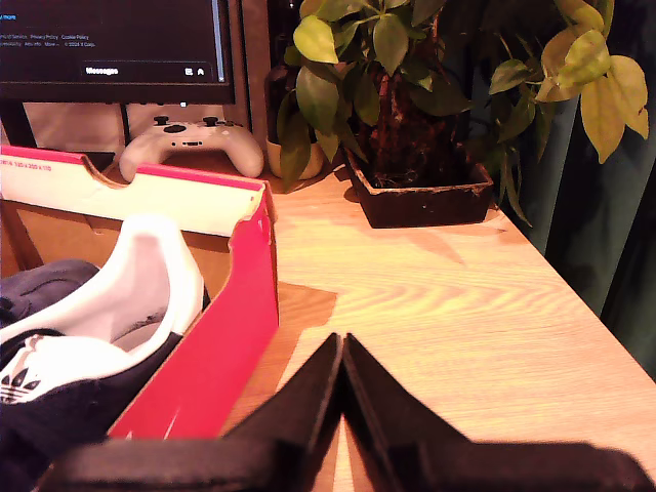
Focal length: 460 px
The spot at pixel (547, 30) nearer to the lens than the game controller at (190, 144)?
yes
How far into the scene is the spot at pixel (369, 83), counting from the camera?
40.1 centimeters
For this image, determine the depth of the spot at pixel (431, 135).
48.1 centimeters
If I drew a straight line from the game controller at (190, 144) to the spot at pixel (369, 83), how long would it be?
23.4 centimeters
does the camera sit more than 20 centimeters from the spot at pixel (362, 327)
yes
